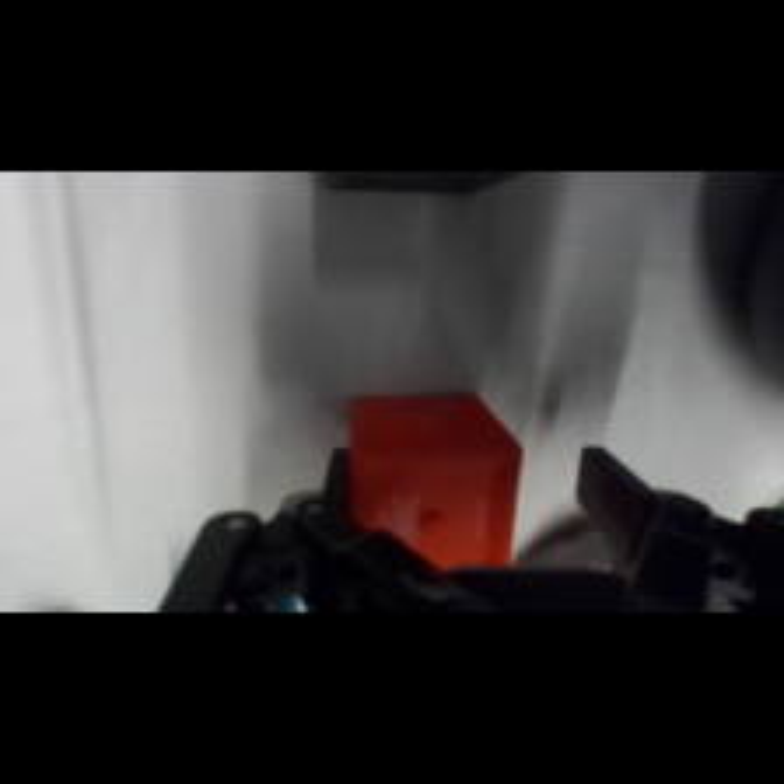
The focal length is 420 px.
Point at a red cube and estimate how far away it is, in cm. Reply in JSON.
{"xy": [439, 474], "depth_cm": 12.5}
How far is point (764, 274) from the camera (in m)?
0.157
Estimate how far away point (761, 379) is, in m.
0.184
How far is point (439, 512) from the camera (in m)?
0.128
